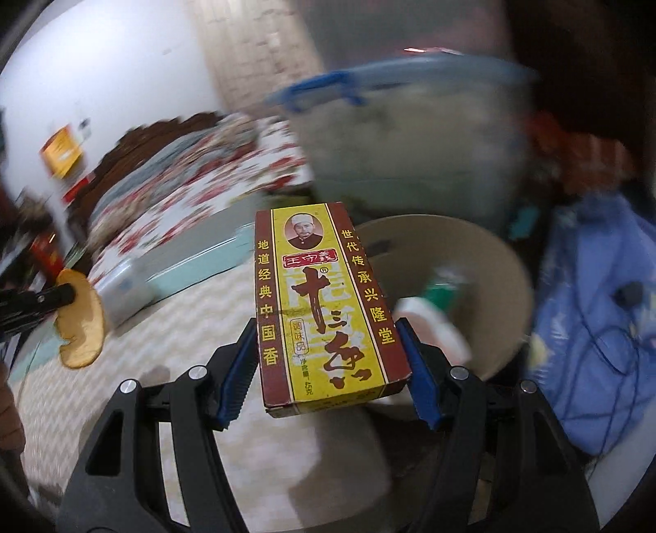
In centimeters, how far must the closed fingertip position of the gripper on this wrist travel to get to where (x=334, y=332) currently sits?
3.4

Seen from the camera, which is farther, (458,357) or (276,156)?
(276,156)

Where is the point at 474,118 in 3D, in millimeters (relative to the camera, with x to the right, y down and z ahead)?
(164, -161, 213)

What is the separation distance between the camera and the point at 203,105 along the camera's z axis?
6.160ft

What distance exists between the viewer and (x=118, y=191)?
4.597ft

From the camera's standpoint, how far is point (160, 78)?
1.467 meters

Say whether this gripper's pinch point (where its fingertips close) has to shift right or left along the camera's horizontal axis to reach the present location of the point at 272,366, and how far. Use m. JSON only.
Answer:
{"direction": "left", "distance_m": 0.021}

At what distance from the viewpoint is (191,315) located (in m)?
0.242

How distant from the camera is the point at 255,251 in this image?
126mm

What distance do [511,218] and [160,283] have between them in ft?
2.403

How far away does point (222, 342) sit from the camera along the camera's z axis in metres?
0.200

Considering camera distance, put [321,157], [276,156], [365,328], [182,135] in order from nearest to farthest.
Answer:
[365,328], [321,157], [276,156], [182,135]

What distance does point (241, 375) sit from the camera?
0.262 ft

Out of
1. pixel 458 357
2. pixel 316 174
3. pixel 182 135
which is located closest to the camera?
pixel 458 357

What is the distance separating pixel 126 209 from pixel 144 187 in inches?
13.79

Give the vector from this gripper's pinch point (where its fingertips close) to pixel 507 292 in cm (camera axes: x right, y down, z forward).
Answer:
(16.4, -0.9, 6.0)

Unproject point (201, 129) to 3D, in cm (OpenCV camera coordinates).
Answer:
(-119.3, -126.0, 191.7)

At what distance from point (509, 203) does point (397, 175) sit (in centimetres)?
25.1

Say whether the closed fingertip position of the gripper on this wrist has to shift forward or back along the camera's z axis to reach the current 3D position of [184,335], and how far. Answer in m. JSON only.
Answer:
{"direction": "forward", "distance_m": 0.091}

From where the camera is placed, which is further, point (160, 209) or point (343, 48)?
point (160, 209)

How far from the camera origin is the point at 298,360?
0.289 feet

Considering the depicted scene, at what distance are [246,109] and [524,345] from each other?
7.294 ft

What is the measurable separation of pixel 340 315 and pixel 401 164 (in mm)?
289

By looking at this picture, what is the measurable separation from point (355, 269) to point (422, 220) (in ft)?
0.619

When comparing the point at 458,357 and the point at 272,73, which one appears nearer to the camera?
the point at 458,357

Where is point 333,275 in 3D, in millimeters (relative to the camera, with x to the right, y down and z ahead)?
(3, 6, 116)

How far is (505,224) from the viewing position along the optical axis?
1.406 ft
